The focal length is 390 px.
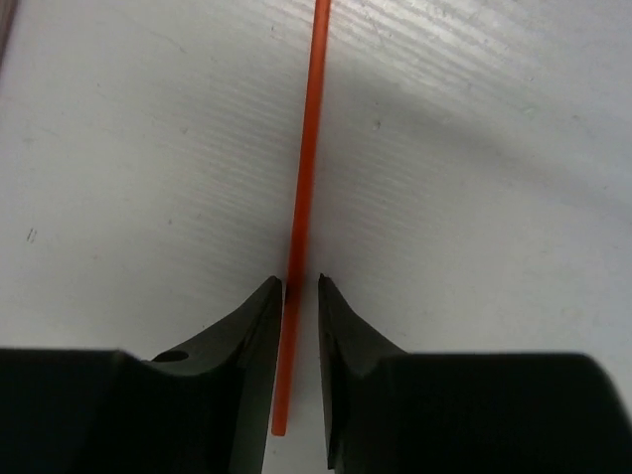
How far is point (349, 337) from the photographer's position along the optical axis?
0.289 feet

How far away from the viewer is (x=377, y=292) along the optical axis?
149 mm

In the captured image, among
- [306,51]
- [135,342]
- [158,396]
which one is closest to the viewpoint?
[158,396]

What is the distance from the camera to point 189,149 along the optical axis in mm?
133

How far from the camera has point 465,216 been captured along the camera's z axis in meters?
0.136

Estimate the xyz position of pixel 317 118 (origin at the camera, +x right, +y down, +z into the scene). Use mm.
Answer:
(0, -38, 126)

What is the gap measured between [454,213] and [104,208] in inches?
4.99

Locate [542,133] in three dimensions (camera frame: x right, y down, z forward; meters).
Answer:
(0.072, -0.033, 0.124)

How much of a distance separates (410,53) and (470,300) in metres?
0.091

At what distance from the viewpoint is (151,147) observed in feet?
0.438

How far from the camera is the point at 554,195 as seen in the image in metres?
0.131

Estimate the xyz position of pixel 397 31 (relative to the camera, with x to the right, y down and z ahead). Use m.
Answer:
(0.024, -0.061, 0.115)

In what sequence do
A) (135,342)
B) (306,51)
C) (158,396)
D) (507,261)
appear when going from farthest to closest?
1. (135,342)
2. (507,261)
3. (306,51)
4. (158,396)

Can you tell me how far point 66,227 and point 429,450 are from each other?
159 mm

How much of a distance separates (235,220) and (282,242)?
0.019m

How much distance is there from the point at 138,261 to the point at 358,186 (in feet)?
0.294

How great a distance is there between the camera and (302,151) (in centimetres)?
13.1

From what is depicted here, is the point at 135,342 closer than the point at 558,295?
No

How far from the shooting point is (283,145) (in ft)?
0.428

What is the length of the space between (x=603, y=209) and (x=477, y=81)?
0.063m

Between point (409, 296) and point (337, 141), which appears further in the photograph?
point (409, 296)

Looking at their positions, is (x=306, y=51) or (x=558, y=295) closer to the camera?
(x=306, y=51)

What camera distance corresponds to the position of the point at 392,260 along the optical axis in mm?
144
